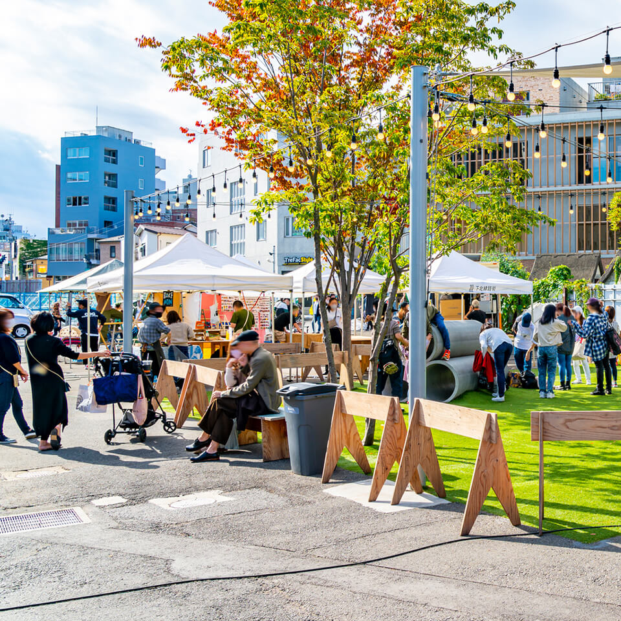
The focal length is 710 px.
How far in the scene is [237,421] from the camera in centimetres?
855

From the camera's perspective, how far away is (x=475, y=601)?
4.41 metres

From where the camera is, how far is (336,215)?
10.8m

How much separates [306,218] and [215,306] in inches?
1032

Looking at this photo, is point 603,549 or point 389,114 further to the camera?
point 389,114

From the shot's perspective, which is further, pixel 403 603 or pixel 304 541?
pixel 304 541

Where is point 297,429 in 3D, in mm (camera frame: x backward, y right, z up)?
(-7758, -145, -1297)

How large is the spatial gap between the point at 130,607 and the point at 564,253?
43112mm

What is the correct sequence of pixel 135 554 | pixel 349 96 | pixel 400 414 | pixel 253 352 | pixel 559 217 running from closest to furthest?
1. pixel 135 554
2. pixel 400 414
3. pixel 253 352
4. pixel 349 96
5. pixel 559 217

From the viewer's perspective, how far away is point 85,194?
6706 centimetres

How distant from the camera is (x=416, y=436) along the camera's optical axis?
21.9ft

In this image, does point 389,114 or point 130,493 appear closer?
point 130,493

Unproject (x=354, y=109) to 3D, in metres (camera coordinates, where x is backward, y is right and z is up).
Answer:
(-11.86, 0.73, 3.36)

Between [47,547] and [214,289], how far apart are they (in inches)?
390

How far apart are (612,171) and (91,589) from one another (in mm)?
45541

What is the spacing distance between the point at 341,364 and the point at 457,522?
22.7 ft

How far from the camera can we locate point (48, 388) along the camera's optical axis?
909 centimetres

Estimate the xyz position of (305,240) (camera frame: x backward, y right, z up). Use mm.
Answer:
(-44344, -344, 4344)

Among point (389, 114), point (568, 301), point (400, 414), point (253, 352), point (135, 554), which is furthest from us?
point (568, 301)

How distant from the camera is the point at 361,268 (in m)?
14.2

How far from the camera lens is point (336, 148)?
10.7 meters

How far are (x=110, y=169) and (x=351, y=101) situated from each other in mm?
59844

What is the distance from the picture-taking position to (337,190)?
11.1 metres
